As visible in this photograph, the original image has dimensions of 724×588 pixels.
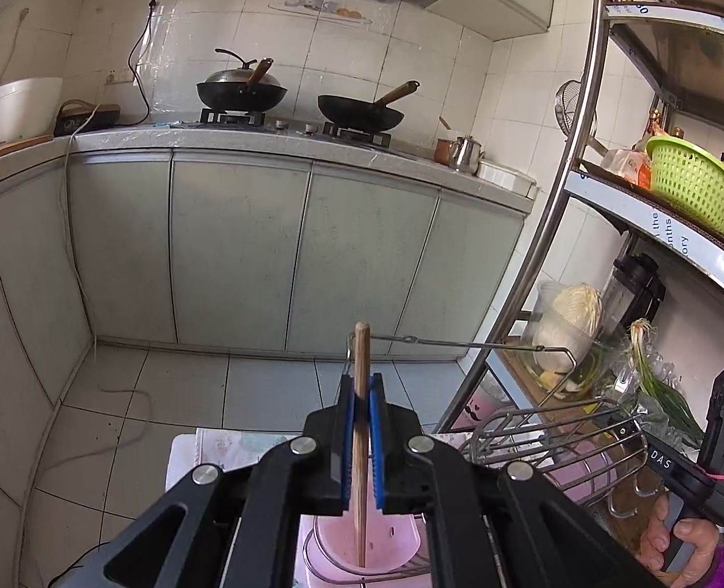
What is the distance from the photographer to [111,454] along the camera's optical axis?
0.61 m

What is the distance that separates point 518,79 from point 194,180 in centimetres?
133.8

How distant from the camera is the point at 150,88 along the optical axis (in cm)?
93.8

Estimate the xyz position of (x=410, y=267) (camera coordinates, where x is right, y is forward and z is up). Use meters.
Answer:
(0.163, 1.057, 0.089)

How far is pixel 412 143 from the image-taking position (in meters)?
1.37

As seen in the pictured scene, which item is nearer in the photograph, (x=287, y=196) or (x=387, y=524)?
(x=387, y=524)

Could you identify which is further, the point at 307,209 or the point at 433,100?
the point at 433,100

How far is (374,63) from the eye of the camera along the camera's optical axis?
1.15 meters

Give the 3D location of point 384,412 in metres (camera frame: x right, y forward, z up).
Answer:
(0.007, 0.097, -0.038)

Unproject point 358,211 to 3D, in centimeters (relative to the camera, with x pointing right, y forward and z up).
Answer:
(-1.1, 91.6, 24.2)

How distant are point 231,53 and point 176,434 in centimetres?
127.9

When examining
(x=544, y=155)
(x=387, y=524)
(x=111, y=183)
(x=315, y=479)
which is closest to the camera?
(x=315, y=479)

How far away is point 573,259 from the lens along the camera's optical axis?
0.84 metres

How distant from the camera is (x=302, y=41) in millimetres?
1029

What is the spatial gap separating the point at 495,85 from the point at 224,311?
153.4 centimetres

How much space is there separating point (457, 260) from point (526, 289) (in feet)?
1.72

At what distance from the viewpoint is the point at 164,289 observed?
88.7 centimetres

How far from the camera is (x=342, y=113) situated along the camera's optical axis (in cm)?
95.2

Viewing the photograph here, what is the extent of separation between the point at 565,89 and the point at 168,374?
4.537 feet

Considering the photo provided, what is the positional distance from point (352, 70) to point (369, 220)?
0.80m

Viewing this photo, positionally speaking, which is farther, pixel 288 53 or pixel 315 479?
pixel 288 53

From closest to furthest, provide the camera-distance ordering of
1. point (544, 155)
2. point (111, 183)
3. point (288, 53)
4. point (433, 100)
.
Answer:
point (111, 183), point (544, 155), point (288, 53), point (433, 100)

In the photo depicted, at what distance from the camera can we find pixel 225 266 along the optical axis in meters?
0.91
